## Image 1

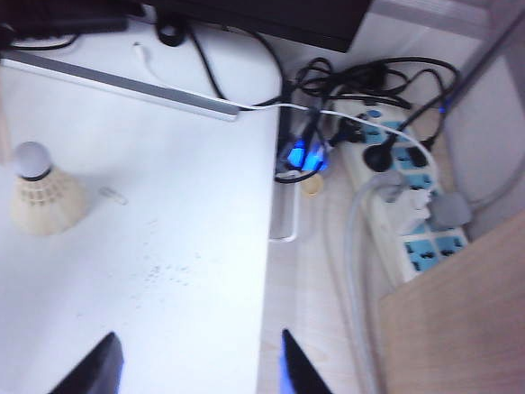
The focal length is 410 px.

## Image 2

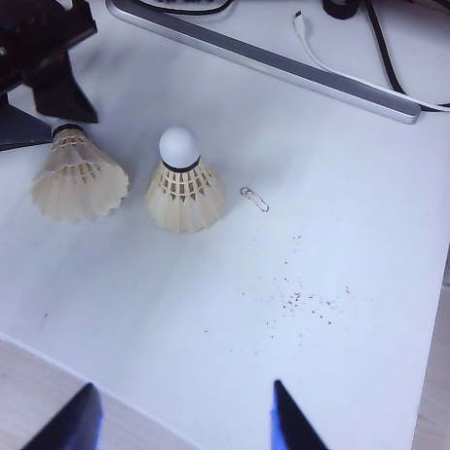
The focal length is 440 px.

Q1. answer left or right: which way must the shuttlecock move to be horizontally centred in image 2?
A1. right

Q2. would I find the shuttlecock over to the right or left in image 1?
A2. left

